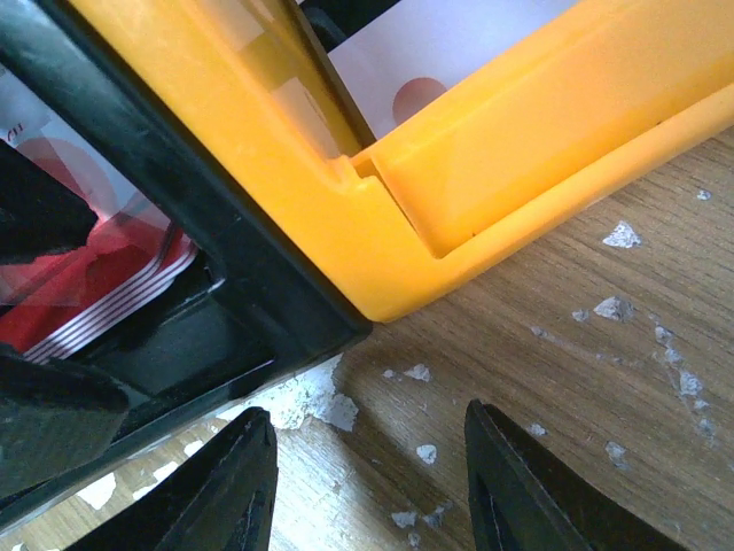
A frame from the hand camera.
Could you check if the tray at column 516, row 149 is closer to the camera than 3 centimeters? No.
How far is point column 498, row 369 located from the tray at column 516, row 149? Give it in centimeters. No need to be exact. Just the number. 5
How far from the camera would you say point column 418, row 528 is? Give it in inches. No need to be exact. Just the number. 4
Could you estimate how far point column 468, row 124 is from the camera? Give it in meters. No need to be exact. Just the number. 0.06
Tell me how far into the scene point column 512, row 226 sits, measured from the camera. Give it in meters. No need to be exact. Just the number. 0.07
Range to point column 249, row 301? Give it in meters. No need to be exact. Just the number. 0.07
